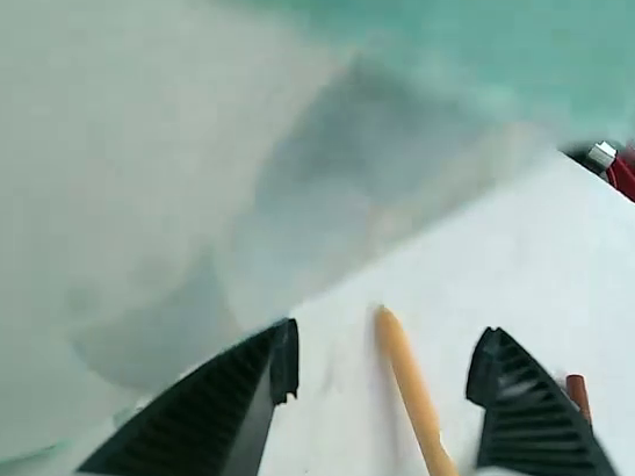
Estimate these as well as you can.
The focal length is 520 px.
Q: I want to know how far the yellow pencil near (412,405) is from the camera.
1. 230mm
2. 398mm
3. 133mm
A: 1
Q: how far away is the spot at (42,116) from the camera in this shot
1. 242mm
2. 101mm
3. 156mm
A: 1
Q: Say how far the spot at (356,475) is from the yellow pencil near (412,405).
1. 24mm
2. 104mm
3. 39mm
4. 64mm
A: 3
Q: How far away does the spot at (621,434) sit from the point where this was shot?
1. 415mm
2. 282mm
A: 2
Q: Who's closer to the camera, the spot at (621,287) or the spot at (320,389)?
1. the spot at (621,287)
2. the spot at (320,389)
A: 2
